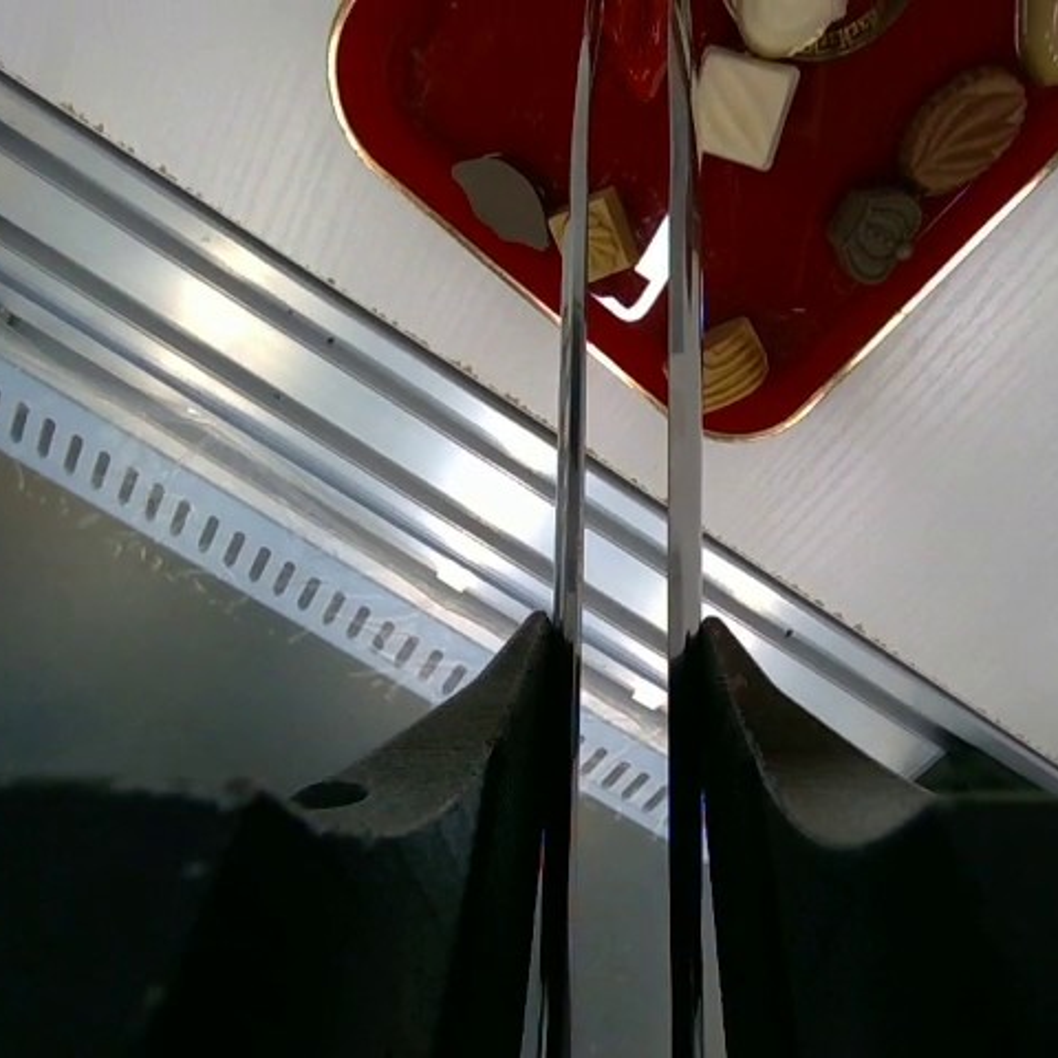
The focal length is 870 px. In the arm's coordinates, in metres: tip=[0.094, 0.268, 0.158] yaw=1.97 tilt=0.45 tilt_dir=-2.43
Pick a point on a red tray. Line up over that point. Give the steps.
Red tray: pixel (441, 82)
Going straight down, the gripper lands at: (692, 414)
Gap right in the image ≈ -0.076 m
Gap up in the image ≈ 0.090 m
Image right, in the arm's axes = (cos(yaw), sin(yaw)) = (cos(1.97), sin(1.97)) = (-0.389, 0.921)
Image up, in the arm's axes = (-sin(yaw), cos(yaw)) = (-0.921, -0.389)
Move = gap right · image right + gap up · image up = -0.076 · (-0.389, 0.921) + 0.090 · (-0.921, -0.389) = (-0.053, -0.105) m
Target = tip + move = (0.094, 0.268) + (-0.053, -0.105) = (0.041, 0.163) m
Length of the move = √((-0.053)² + (-0.105)²) = 0.118 m
Already lined up (within 0.02 m)? 0.118 ≥ 0.02, so no
